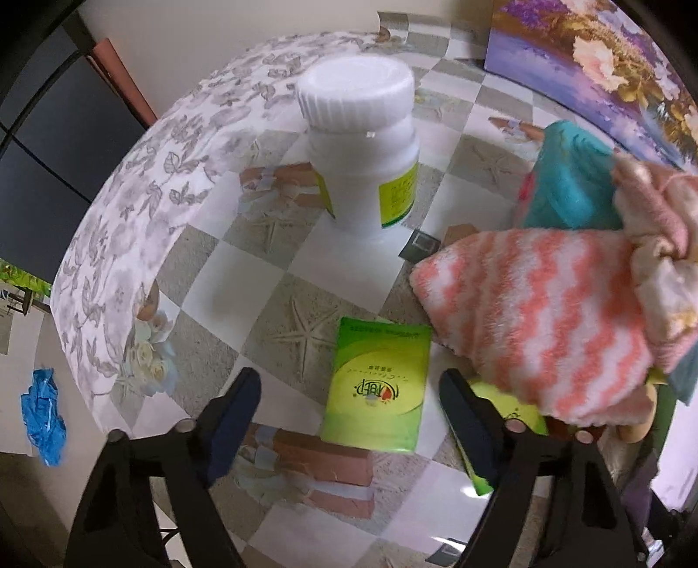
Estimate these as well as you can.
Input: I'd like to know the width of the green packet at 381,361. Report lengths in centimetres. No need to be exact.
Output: Probably around 4 centimetres.
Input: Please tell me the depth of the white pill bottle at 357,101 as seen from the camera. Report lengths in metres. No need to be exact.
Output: 0.08 metres or so.
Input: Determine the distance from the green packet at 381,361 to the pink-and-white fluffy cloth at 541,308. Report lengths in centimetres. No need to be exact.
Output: ~8 centimetres
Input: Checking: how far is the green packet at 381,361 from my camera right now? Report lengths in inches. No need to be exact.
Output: Roughly 5 inches.
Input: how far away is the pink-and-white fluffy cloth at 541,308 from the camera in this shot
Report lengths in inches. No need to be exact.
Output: Roughly 3 inches from the viewpoint.
